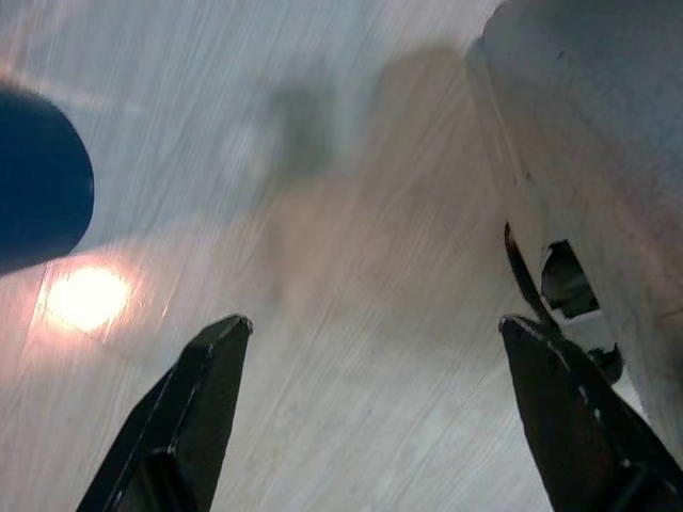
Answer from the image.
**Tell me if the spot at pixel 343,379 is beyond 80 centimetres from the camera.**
no

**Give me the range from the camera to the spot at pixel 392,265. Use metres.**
That's 0.478 metres.

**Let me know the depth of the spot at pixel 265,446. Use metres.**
It's 0.572 metres away.

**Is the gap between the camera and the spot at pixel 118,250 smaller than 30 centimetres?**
no

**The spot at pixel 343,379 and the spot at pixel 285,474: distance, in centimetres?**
roughly 16.9 centimetres

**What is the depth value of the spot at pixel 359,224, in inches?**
Depth: 18.7 inches.

